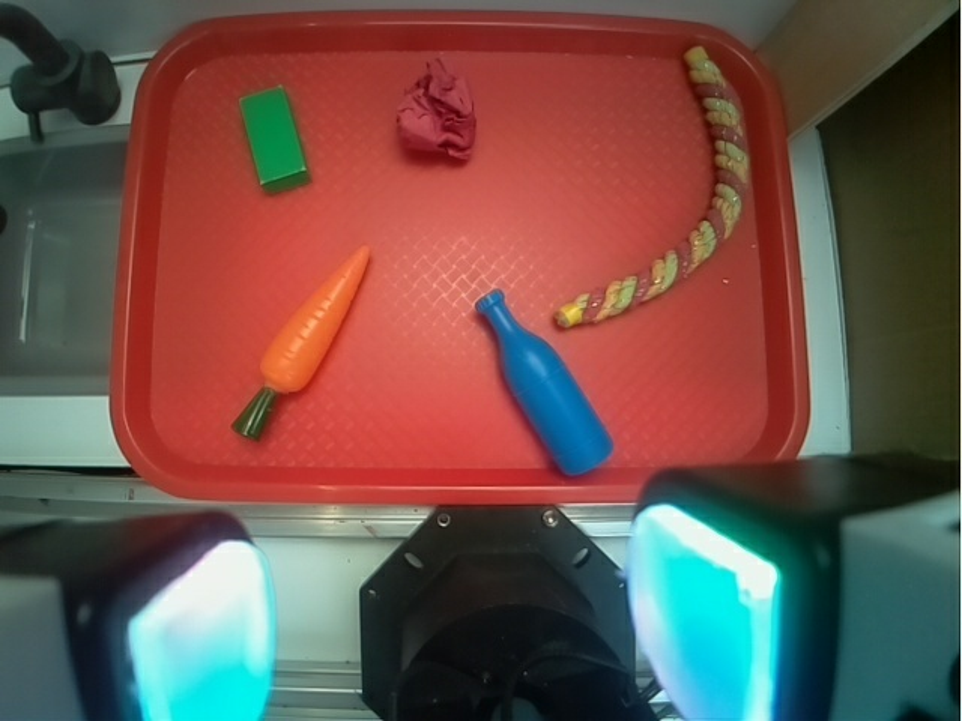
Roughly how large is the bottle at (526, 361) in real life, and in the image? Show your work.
Actual size ≈ 12.2 cm
Edges: (485, 295), (594, 469)
Size in pixels = √((594 - 485)² + (469 - 295)²) = 205 px
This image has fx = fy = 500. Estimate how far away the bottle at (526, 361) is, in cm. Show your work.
Depth = focal length × actual size / size in pixels = 500 × 12.2 / 205 = 29.8 cm
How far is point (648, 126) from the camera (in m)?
0.33
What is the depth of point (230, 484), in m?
0.30
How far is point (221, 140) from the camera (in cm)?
33.0
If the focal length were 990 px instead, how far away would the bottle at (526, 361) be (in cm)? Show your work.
Depth = focal length × actual size / size in pixels = 990 × 12.2 / 205 = 58.9 cm
